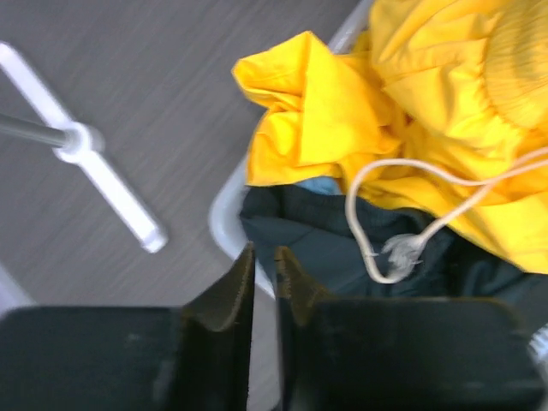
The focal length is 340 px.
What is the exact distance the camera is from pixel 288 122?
0.899 ft

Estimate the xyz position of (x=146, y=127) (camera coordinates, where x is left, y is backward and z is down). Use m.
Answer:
(0.177, -0.462, -0.111)

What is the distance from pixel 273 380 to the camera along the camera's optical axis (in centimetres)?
43.9

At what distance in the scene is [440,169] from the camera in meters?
0.248

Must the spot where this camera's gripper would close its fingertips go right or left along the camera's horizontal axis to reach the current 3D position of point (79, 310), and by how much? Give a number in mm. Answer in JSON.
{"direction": "left", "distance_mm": 16}

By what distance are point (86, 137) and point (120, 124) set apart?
48 mm

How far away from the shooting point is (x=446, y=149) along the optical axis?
232mm

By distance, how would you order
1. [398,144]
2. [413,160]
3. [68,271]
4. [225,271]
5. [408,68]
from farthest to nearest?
1. [68,271]
2. [225,271]
3. [398,144]
4. [413,160]
5. [408,68]

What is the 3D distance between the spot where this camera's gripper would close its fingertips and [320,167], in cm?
15.5

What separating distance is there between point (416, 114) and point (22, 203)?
0.554 m

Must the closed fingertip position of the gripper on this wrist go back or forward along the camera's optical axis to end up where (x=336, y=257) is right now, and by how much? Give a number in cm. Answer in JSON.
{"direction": "forward", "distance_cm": 13.5}

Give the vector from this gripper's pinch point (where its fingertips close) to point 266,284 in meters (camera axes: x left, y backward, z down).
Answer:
(0.004, -0.173, 0.056)

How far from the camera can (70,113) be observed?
48.0cm

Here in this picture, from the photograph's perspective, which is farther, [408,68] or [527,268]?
[527,268]

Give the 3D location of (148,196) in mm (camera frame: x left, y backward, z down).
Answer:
(175, -464, -15)

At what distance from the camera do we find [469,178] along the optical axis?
0.240 m

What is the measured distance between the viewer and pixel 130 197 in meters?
0.446

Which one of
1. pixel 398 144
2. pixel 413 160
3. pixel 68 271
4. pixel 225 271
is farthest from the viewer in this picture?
pixel 68 271

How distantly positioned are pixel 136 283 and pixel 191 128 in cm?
23.0

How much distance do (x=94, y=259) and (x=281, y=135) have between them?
1.192 feet

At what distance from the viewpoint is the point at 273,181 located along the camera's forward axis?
275mm

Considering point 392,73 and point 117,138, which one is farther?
point 117,138

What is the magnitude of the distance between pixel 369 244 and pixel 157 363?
266 millimetres

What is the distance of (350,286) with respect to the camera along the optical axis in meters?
0.291

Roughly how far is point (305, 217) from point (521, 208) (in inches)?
6.41

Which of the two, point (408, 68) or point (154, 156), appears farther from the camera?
point (154, 156)

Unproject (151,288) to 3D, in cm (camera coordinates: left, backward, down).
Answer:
(17.2, -46.7, 11.2)
